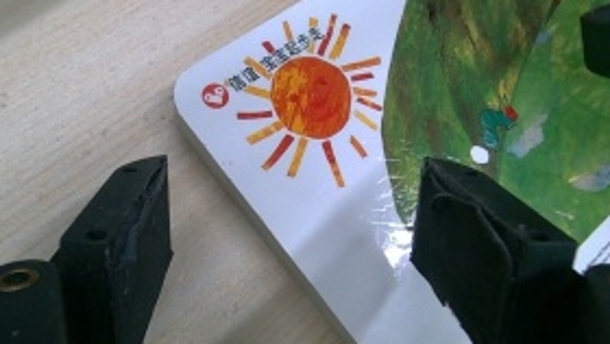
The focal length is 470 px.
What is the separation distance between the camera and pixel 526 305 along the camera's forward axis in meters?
0.07

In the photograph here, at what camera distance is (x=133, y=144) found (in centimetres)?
11.6

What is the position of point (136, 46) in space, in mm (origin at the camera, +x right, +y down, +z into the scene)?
(-46, -34, 125)

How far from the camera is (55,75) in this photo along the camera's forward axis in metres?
0.12

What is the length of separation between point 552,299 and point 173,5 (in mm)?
116

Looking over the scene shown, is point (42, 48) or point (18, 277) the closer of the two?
point (18, 277)

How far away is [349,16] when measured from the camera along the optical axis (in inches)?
5.34

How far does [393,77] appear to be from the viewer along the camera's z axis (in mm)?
134

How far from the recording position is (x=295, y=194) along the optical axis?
11.6cm

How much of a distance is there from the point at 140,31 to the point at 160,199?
0.06 metres

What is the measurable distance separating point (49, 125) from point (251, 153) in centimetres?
5.1

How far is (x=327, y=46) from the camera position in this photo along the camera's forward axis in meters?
0.13

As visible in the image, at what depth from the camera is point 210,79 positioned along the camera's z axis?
4.58 inches

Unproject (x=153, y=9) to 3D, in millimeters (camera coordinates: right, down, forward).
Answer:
(-43, -46, 130)

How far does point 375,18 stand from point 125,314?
0.11 meters

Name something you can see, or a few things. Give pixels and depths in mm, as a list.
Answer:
- picture book (491, 127): 138 mm

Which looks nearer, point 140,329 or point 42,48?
point 140,329
